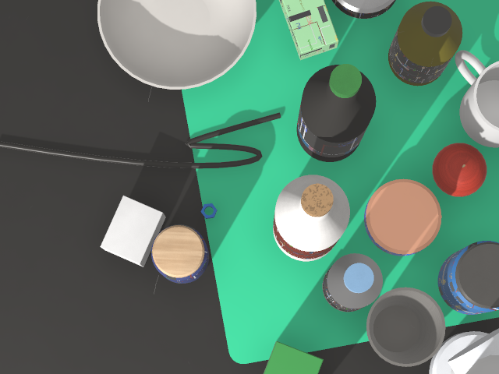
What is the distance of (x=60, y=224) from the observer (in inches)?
64.91

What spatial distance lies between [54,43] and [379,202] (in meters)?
0.420

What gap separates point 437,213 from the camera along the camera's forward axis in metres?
1.612

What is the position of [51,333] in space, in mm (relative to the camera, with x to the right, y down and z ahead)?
(-225, 166, 1634)

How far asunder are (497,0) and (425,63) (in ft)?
0.621

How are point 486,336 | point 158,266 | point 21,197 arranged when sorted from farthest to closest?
point 21,197, point 158,266, point 486,336

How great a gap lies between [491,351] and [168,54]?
20.70 inches

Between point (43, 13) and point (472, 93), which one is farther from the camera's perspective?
point (43, 13)

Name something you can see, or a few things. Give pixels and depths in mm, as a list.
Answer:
- bottle (352, 283): 1457 mm
- cup (405, 326): 1628 mm

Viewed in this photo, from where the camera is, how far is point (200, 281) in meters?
1.640

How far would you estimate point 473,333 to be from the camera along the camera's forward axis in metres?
1.599

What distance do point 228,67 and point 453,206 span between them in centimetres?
30.2

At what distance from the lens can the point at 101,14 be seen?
163.5 cm

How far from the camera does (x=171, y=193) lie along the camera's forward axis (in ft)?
5.421

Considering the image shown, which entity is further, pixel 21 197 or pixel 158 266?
pixel 21 197

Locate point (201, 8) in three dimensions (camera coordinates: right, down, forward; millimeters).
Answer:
(-56, -208, 1673)

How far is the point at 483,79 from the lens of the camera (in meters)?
1.640

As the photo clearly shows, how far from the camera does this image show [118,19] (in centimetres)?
165.8
